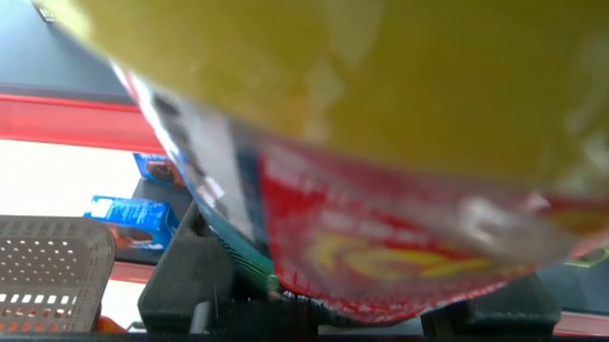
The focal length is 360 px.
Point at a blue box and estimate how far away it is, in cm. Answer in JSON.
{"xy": [141, 220], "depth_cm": 52.0}
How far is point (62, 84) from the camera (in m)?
0.282
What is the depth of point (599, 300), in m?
0.549
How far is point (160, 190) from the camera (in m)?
0.644
